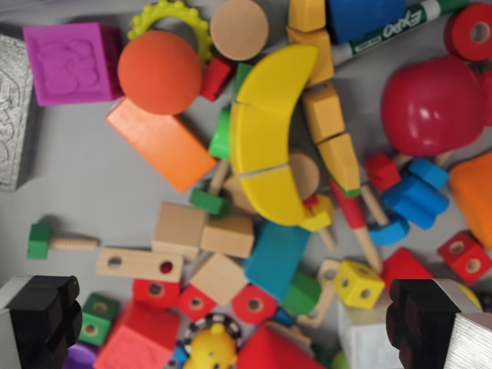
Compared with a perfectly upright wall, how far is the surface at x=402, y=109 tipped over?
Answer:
35 deg
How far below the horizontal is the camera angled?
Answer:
72 deg
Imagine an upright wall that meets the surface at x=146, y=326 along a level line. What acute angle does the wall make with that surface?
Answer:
1 deg
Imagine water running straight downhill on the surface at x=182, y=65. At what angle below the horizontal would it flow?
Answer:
42 deg
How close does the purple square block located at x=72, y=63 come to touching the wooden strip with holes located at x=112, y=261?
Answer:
14.6 centimeters
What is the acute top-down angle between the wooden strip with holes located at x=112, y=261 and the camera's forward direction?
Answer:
81 deg
